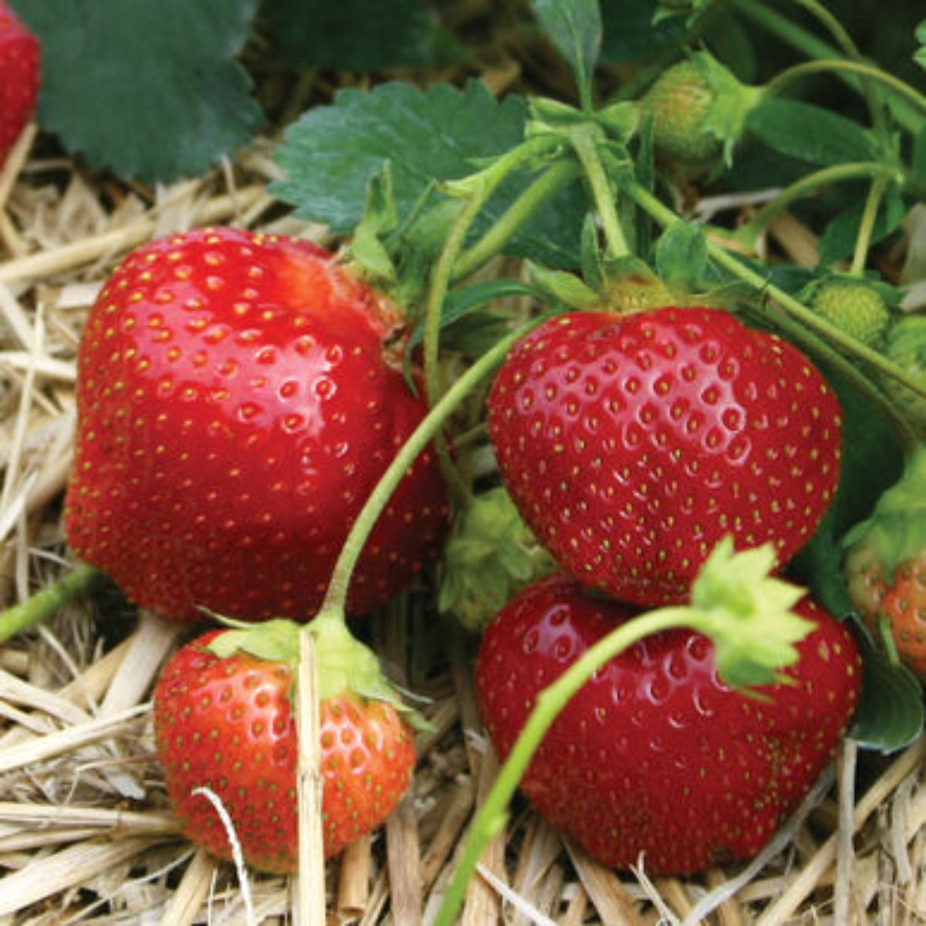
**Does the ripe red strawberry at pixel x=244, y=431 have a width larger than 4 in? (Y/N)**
N

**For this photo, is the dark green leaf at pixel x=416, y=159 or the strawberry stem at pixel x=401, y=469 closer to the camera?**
strawberry stem

